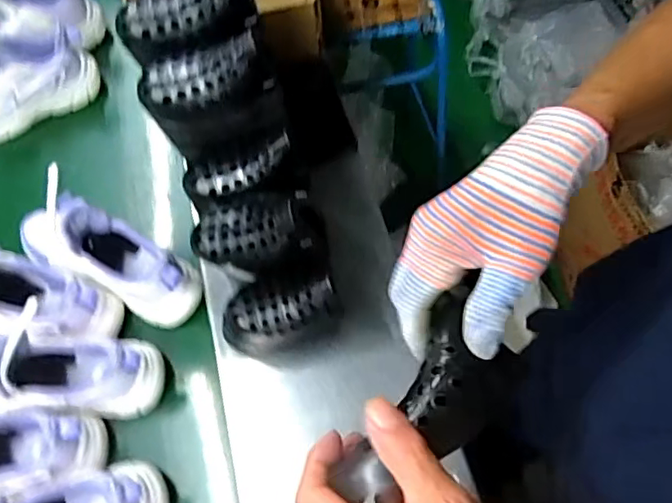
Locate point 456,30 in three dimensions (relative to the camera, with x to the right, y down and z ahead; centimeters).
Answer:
(41.2, -75.5, 196.5)

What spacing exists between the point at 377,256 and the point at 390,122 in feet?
2.74

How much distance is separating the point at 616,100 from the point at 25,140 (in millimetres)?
820

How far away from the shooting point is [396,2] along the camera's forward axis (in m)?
1.14

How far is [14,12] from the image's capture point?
836 millimetres

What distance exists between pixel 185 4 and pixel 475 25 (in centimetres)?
141.3

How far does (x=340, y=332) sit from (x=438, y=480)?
378 millimetres

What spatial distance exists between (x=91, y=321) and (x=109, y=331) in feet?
0.08

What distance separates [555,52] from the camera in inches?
58.30

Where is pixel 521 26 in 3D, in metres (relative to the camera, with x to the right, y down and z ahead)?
(0.529, -0.641, 1.636)

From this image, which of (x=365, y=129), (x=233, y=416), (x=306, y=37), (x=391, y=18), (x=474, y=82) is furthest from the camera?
(x=474, y=82)

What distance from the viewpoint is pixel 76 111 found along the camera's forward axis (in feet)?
2.91

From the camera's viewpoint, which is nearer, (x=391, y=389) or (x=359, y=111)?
(x=391, y=389)

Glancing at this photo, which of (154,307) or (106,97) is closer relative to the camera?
(154,307)

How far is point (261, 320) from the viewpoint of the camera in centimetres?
58.9

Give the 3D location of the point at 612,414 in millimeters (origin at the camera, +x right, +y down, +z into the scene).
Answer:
(160, 94, 333)

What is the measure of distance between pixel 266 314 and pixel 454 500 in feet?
1.11

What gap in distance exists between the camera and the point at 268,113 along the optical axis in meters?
0.65

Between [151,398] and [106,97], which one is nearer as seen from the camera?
[151,398]

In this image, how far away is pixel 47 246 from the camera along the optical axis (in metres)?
0.70

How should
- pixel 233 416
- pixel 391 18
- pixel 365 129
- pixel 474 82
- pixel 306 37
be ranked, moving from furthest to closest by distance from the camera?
pixel 474 82 → pixel 365 129 → pixel 391 18 → pixel 306 37 → pixel 233 416

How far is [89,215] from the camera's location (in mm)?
640

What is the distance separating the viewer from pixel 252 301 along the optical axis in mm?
596
